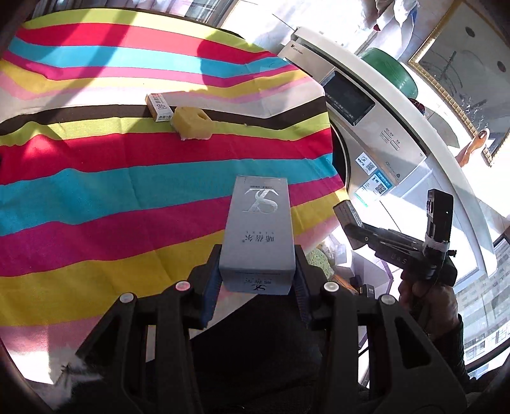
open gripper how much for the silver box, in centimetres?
about 4 centimetres

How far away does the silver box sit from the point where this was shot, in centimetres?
about 11 centimetres

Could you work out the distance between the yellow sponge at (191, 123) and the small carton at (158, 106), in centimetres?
about 8 centimetres

